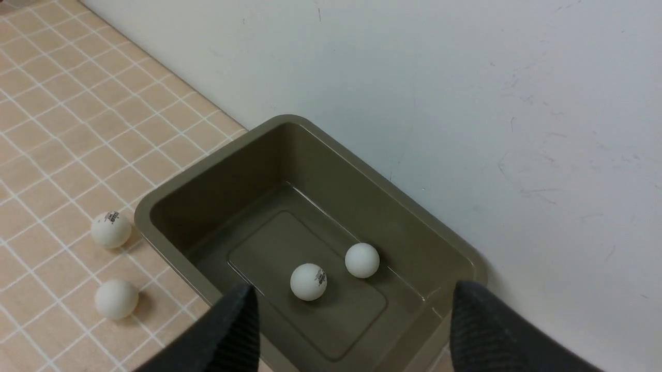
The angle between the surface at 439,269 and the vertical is 11°.
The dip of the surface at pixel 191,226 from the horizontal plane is 78°.
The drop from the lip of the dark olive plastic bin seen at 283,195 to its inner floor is 91 mm.
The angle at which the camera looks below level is 53°.
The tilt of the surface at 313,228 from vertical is 89°.
